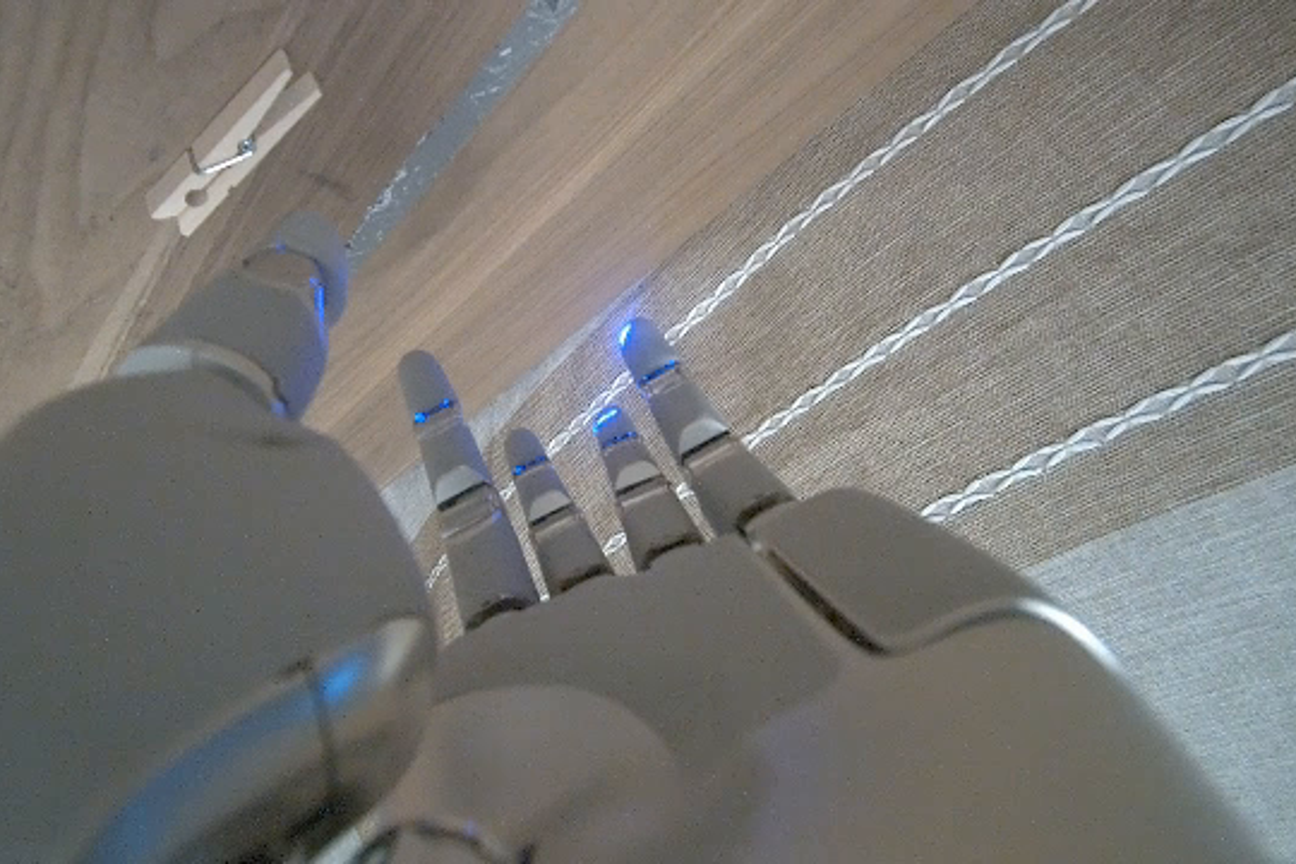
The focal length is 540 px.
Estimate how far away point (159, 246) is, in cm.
21.0
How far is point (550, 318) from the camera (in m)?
0.445
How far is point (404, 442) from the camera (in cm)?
53.1
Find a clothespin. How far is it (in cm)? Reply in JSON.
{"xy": [248, 128], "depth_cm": 18.0}
